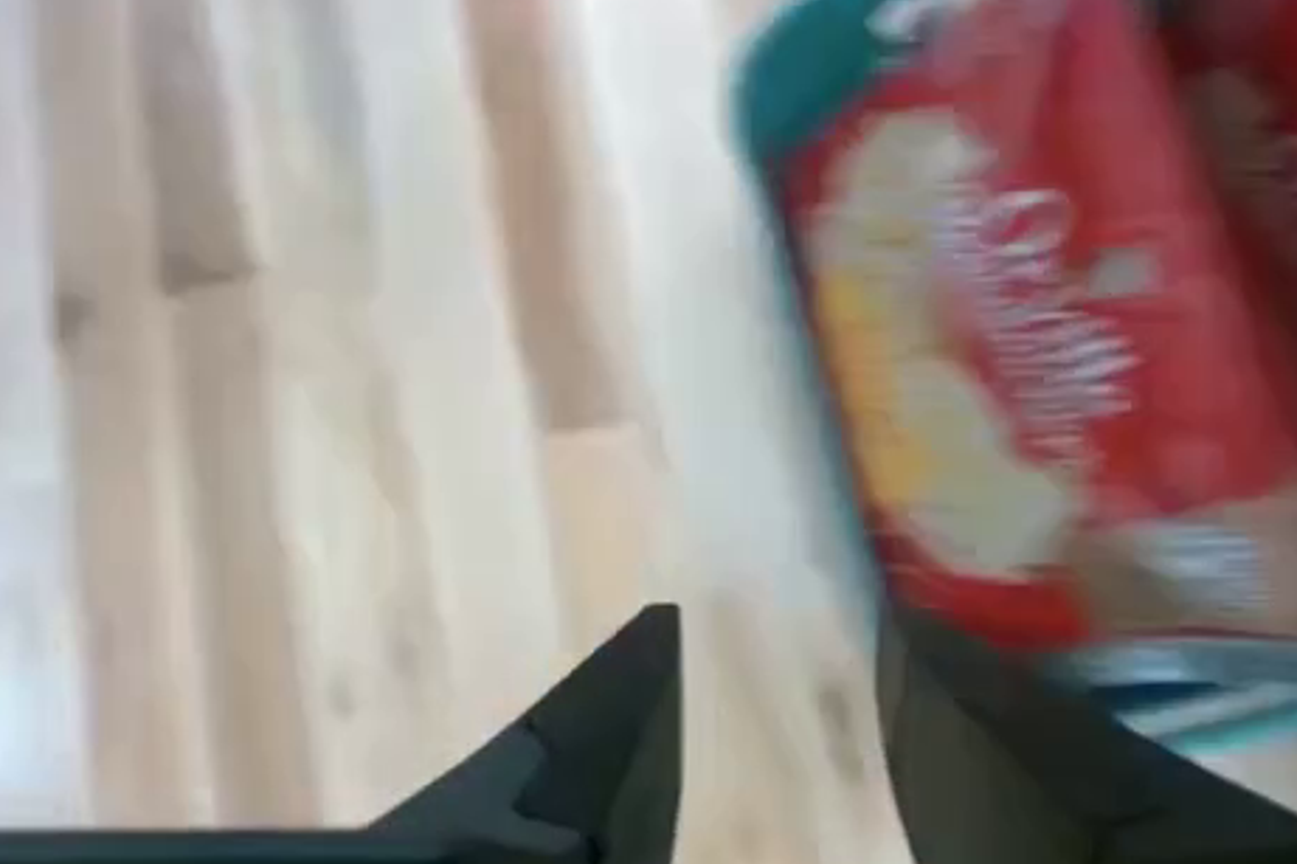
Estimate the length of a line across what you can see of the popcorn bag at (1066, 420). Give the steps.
True size ≈ 15.3 cm
Edges: (916, 58), (1155, 635)
Apparent size = √((1155 − 916)² + (635 − 58)²) = 625 px
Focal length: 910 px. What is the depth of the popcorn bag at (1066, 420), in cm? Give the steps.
Depth = focal length × true size ÷ apparent size = 910 × 15.3 ÷ 625 = 22.3 cm
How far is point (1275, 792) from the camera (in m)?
0.268
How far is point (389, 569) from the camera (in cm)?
30.8
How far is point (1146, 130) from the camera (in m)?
0.206
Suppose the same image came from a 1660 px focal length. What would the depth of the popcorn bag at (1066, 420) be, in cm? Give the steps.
Depth = focal length × true size ÷ apparent size = 1660 × 15.3 ÷ 625 = 40.6 cm
